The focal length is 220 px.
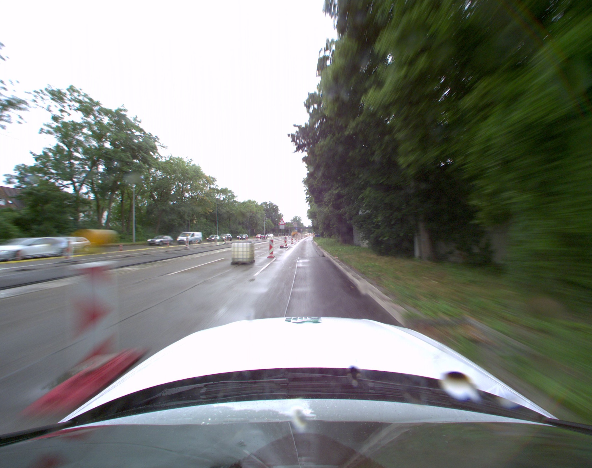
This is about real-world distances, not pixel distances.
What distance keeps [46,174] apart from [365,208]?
3890 centimetres

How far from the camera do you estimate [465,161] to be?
5132 mm

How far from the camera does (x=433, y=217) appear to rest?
31.0 feet

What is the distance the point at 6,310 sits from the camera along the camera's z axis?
15.2 ft

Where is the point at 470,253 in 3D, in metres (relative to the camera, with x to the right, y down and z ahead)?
(6.84, 0.82, 8.90)

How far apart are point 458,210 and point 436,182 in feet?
5.02

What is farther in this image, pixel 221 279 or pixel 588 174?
pixel 221 279

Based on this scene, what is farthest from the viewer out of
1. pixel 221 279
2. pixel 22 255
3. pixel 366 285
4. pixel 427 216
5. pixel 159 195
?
pixel 159 195

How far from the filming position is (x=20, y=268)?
10.6 meters

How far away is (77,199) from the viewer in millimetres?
22409

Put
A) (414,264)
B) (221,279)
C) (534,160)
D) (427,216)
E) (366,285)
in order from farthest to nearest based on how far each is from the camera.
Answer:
(427,216) > (414,264) > (221,279) > (366,285) > (534,160)

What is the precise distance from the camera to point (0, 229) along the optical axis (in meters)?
18.3

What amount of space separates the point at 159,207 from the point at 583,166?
151 ft

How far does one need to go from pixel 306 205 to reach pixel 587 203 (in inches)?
2411

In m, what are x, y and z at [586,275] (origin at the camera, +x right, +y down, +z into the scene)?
(4.45, 0.66, 3.44)

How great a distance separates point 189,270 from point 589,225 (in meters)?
11.4

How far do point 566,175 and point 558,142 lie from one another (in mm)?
600

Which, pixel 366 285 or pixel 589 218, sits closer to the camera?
pixel 589 218

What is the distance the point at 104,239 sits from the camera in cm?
2888

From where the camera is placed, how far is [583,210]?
10.7 ft

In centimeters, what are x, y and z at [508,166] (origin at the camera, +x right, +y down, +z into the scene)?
(396, -123, 420)

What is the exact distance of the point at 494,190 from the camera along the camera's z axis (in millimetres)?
5027

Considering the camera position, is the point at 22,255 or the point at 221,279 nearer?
the point at 221,279
